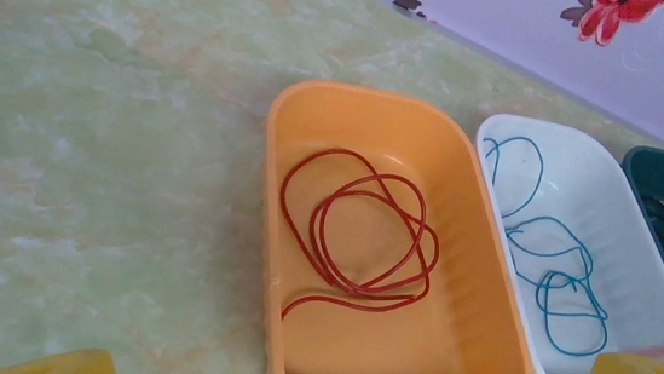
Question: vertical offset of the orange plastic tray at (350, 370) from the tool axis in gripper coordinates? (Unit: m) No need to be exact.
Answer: 0.18 m down

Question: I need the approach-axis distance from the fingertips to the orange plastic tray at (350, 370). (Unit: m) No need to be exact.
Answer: 0.15 m

